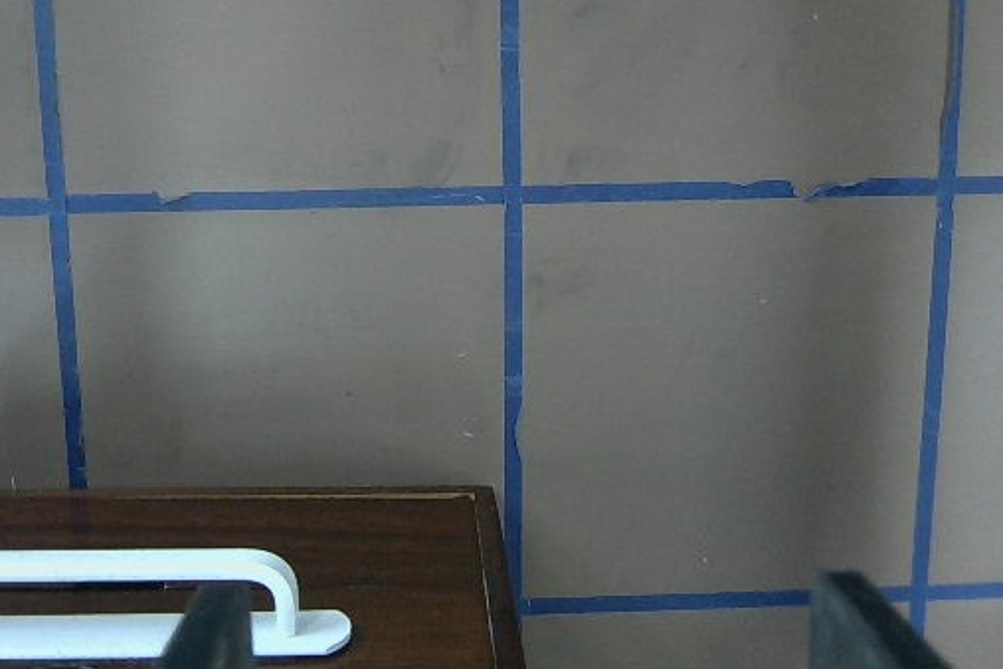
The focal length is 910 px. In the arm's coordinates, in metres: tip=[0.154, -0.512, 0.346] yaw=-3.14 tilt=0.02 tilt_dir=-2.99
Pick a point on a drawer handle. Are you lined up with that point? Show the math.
Drawer handle: at (291, 630)
Where the gripper would land: (471, 307)
Offset right in the image ≈ -0.075 m
Offset up in the image ≈ -0.102 m
Image right, in the arm's axes = (cos(yaw), sin(yaw)) = (cos(-3.14), sin(-3.14)) = (-1.000, -0.002)
Image up, in the arm's axes = (-sin(yaw), cos(yaw)) = (0.002, -1.000)
Move = offset right * image right + offset up * image up = -0.075 * (-1.000, -0.002) + (-0.102) * (0.002, -1.000) = (0.075, 0.102) m
New position = tip + move = (0.154, -0.512) + (0.075, 0.102) = (0.229, -0.410) m
Distance to move = sqrt(0.075^2 + 0.102^2) = 0.127 m
Lined up (within 0.02 m)? 0.127 >= 0.02, so no
